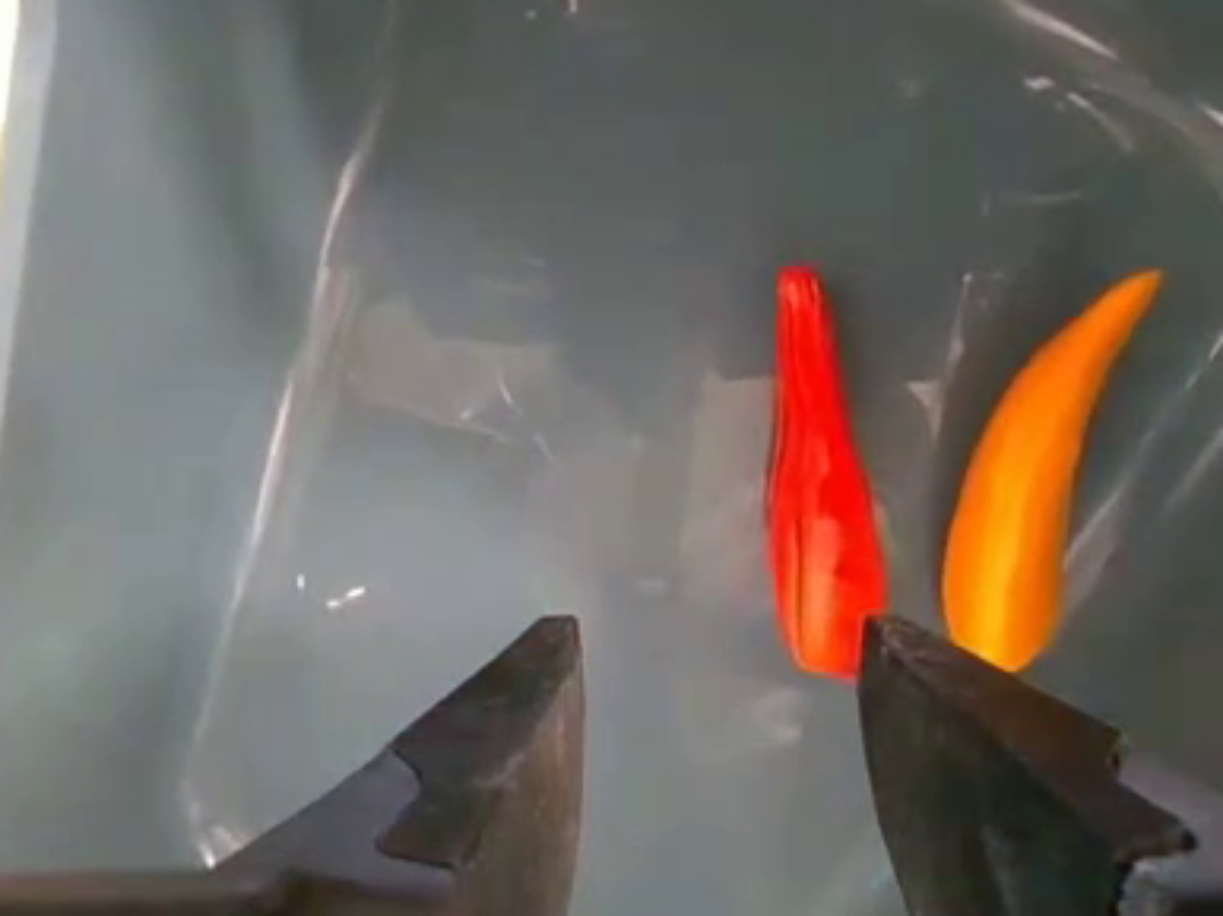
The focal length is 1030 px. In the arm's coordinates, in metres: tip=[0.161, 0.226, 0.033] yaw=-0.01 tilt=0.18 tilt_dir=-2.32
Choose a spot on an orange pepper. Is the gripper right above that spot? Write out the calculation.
Orange pepper: pixel (1034, 464)
Where the gripper would land: (748, 500)
Error right in the image ≈ 0.035 m
Error up in the image ≈ 0.009 m
Image right, in the arm's axes = (cos(yaw), sin(yaw)) = (cos(-0.01), sin(-0.01)) = (1.000, -0.010)
Image up, in the arm's axes = (-sin(yaw), cos(yaw)) = (0.010, 1.000)
Move = error right · image right + error up · image up = 0.035 · (1.000, -0.010) + 0.009 · (0.010, 1.000) = (0.035, 0.009) m
New position = tip + move = (0.161, 0.226) + (0.035, 0.009) = (0.196, 0.235) m
Length of the move = √(0.035² + 0.009²) = 0.036 m
Lined up (within 0.02 m)? 0.036 ≥ 0.02, so no
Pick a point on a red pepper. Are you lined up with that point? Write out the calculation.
Red pepper: pixel (815, 515)
Where the gripper would land: (748, 500)
Error right in the image ≈ 0.009 m
Error up in the image ≈ 0.004 m
Image right, in the arm's axes = (cos(yaw), sin(yaw)) = (cos(-0.01), sin(-0.01)) = (1.000, -0.010)
Image up, in the arm's axes = (-sin(yaw), cos(yaw)) = (0.010, 1.000)
Move = error right · image right + error up · image up = 0.009 · (1.000, -0.010) + 0.004 · (0.010, 1.000) = (0.009, 0.004) m
New position = tip + move = (0.161, 0.226) + (0.009, 0.004) = (0.170, 0.230) m
Length of the move = √(0.009² + 0.004²) = 0.010 m
Lined up (within 0.02 m)? 0.010 < 0.02, so yes
